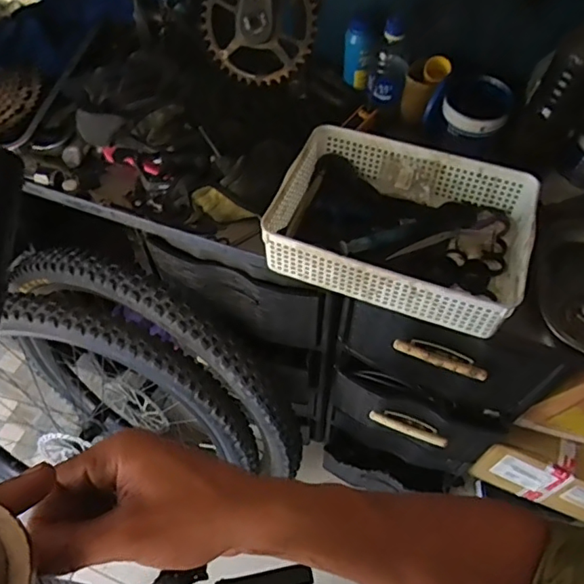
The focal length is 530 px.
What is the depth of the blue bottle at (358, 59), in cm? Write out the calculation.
Edge pixels: (358, 18), (354, 89)
Real span ≈ 11.5 cm
Span in pixels = √((358 - 354)² + (89 - 18)²) = 71 px
Distance = focal length · real span / span in pixels = 530 · 11.5 / 71 = 85.8 cm
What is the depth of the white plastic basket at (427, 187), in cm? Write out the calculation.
Edge pixels: (270, 202), (527, 275)
Real span ≈ 37.3 cm
Span in pixels = √((527 - 270)² + (275 - 202)²) = 267 px
Distance = focal length · real span / span in pixels = 530 · 37.3 / 267 = 74.0 cm
